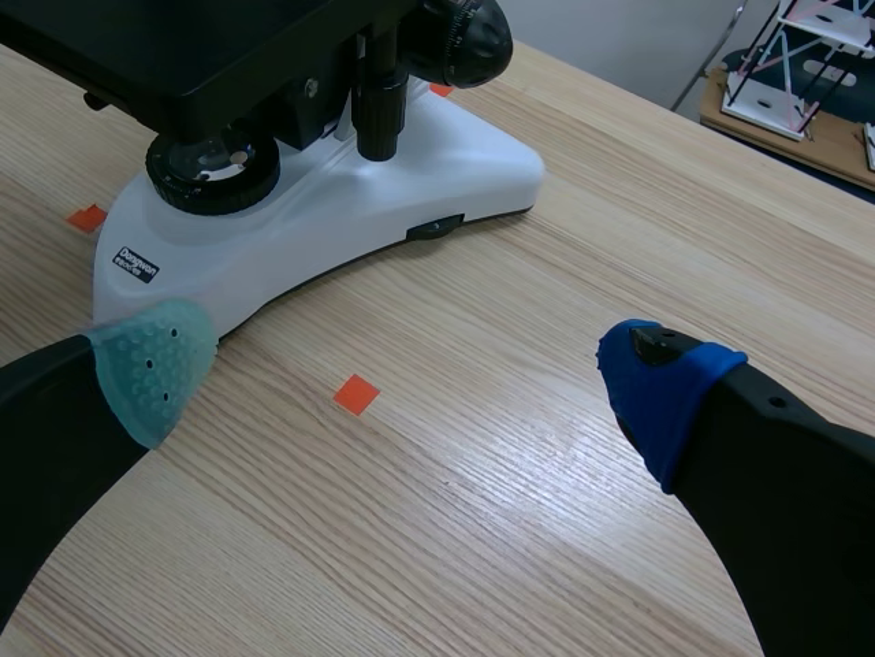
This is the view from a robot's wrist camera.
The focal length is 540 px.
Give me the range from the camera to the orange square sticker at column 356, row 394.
30.5 cm.
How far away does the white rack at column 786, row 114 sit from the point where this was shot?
94.4 cm.
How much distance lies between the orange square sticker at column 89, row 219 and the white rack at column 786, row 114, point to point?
107.8 cm.
